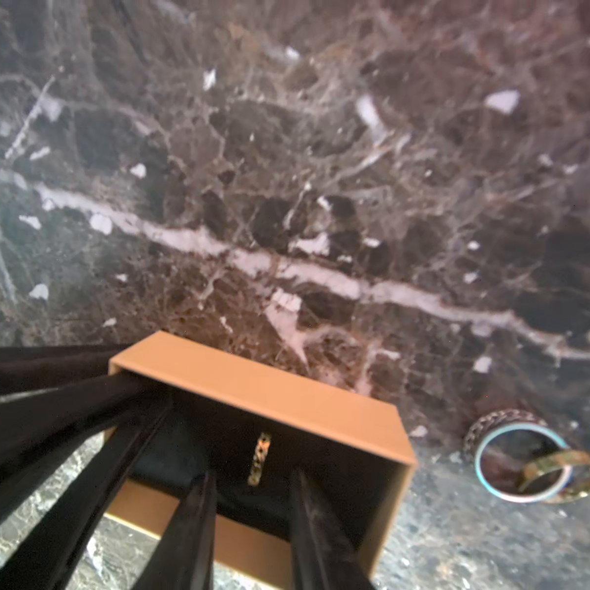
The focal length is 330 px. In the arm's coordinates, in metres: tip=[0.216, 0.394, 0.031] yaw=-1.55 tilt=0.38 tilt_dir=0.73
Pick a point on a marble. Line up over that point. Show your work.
Marble: at (379, 193)
Where the gripper would land: (257, 472)
Error right in the picture ≈ 0.031 m
Error up in the picture ≈ 0.077 m
Picture right, in the arm's axes = (cos(yaw), sin(yaw)) = (cos(-1.55), sin(-1.55)) = (0.021, -1.000)
Picture up, in the arm's axes = (-sin(yaw), cos(yaw)) = (1.000, 0.021)
Move = error right × picture right + error up × picture up = 0.031 × (0.021, -1.000) + 0.077 × (1.000, 0.021) = (0.078, -0.029) m
Goal = tip + move = (0.216, 0.394) + (0.078, -0.029) = (0.294, 0.365) m
Length of the move = √(0.078² + (-0.029)²) = 0.083 m
Lined up to begin with (within 0.02 m)? 0.083 ≥ 0.02, so no
